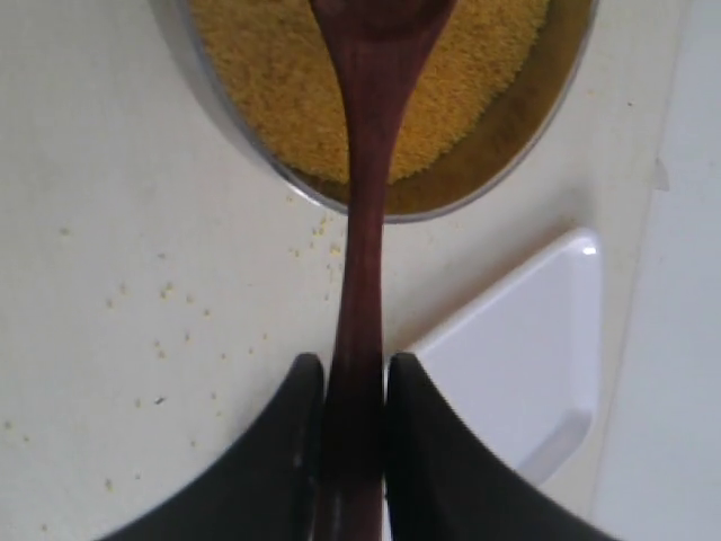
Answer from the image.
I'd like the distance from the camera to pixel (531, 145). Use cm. 18.1 cm
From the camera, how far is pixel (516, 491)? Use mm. 70 mm
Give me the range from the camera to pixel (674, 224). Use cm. 38.4 cm
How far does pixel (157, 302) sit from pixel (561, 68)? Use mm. 156 mm
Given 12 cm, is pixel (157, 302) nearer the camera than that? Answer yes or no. no
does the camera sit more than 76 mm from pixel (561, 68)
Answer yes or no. yes
